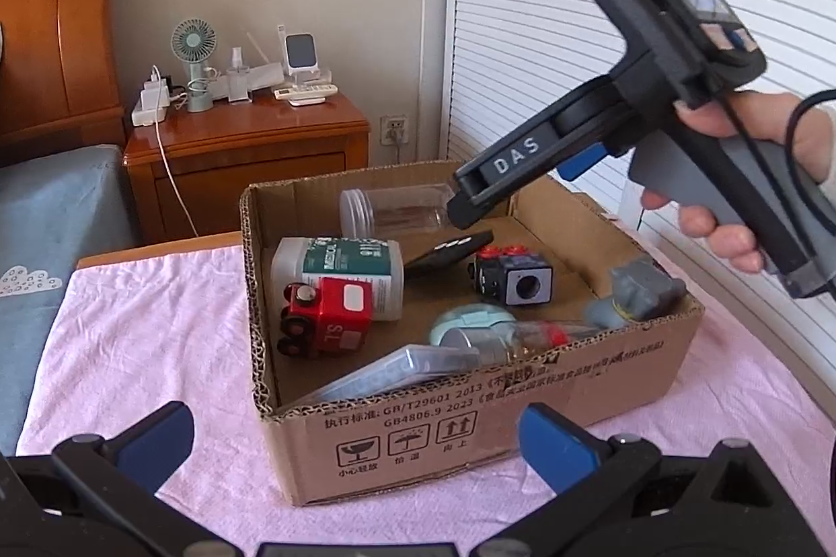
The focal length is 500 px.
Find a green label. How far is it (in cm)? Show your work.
Position in the image: (330, 253)
Edges: (305, 256), (390, 256)
Size in pixels = 390 - 305 = 85 px
Real size ≈ 5.4 cm
Depth = focal length × real size / size in pixels = 500 × 5.4 / 85 = 31.8 cm
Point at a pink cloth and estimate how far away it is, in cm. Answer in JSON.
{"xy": [132, 341], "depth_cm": 34.6}
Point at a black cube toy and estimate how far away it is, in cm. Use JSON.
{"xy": [514, 277], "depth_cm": 32.5}
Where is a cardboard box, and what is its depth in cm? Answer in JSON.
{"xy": [442, 426], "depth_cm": 22.5}
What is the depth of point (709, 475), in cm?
6.9
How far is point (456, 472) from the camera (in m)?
0.25
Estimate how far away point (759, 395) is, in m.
0.28
